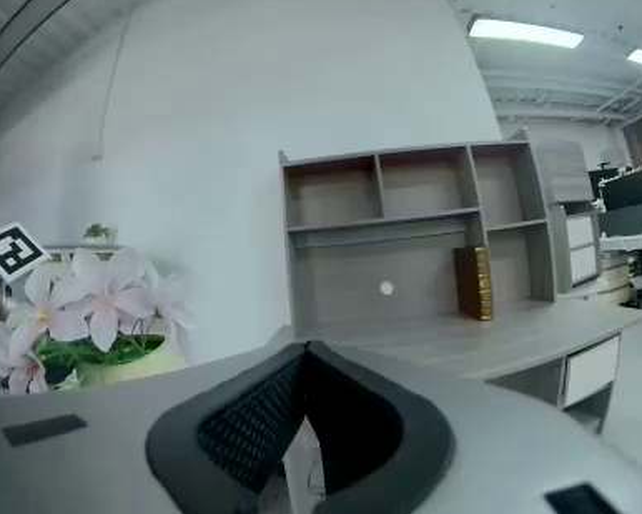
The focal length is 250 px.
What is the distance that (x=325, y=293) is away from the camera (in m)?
0.887

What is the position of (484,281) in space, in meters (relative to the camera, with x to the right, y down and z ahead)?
(0.498, 0.087, 0.704)

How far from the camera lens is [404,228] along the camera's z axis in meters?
0.856

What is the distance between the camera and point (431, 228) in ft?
2.777

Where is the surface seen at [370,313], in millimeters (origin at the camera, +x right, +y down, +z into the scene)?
(171, 199, 877)

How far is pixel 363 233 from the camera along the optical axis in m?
0.866

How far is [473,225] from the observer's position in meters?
0.774

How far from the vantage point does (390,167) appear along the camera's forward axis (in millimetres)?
827

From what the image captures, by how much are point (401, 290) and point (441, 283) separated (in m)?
0.147

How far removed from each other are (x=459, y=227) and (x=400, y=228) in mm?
219

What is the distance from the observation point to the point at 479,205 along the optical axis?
712 mm

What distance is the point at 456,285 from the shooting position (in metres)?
0.855

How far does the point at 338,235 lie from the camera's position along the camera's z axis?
2.858 ft

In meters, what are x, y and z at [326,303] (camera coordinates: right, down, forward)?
(0.021, 0.164, 0.886)

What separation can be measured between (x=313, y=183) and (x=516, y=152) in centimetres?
78.7
